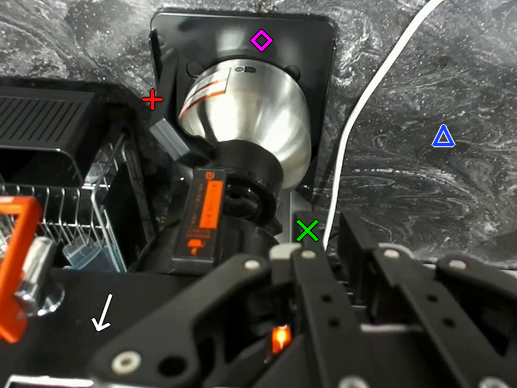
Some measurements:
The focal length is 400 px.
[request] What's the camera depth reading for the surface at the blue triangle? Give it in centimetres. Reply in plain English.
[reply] Looks like 57.6 centimeters.
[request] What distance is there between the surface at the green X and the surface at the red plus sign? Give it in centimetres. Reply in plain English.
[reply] They're about 46.3 centimeters apart.
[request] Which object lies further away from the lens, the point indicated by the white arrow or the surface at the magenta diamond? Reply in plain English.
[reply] The surface at the magenta diamond is the more distant one.
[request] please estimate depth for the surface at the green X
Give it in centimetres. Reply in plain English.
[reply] That's 14.8 centimeters.
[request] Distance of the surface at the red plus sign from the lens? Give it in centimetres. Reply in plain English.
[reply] The depth is 55.5 centimeters.
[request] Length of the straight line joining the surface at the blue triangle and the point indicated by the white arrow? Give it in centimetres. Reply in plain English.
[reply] Straight line: 53.2 centimeters.
